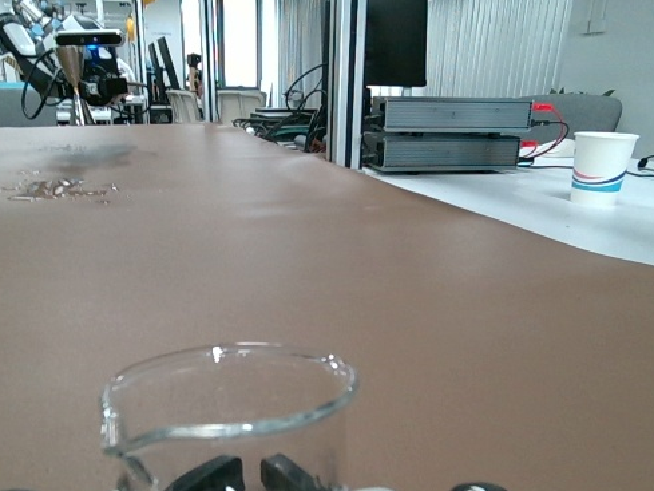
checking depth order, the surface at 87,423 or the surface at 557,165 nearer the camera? The surface at 87,423
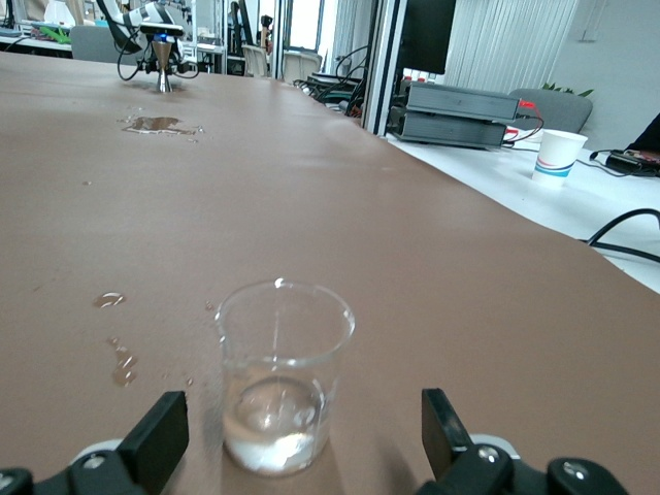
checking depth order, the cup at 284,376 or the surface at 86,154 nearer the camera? The cup at 284,376
